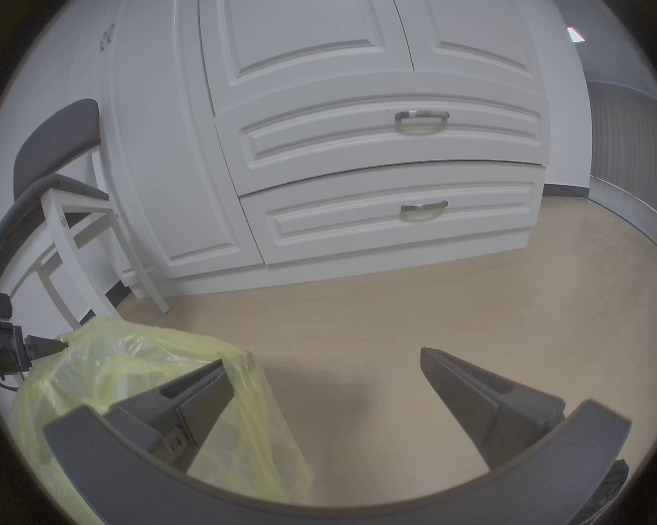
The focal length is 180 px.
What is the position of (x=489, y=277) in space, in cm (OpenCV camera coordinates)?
(39.7, 3.9, 35.9)

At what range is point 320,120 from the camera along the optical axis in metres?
0.285

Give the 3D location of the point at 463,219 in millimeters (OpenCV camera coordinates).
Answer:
(324, -102, 373)

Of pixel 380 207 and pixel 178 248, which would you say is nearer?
pixel 380 207

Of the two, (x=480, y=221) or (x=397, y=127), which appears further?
(x=480, y=221)

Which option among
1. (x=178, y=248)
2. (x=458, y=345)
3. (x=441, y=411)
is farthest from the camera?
(x=178, y=248)

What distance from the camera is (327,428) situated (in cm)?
20.2

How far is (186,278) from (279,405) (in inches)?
20.46

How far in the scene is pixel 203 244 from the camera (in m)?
0.444

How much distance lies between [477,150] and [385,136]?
207mm

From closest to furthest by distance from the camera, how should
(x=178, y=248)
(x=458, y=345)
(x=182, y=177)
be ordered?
(x=458, y=345), (x=182, y=177), (x=178, y=248)

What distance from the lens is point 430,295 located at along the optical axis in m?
0.370

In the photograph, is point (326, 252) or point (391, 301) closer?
point (391, 301)

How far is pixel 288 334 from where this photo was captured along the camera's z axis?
0.363 metres

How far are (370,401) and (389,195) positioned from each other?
1.227ft

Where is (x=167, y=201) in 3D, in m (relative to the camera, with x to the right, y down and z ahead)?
(-0.428, -0.161, 0.375)

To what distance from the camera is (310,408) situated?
0.230m

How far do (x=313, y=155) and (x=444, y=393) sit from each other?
1.245ft

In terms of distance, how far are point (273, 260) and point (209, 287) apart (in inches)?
10.92

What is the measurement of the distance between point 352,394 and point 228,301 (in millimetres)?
433

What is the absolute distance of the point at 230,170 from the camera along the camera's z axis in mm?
338

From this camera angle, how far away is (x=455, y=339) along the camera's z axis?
26.7 cm

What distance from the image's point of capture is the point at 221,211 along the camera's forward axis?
1.283ft
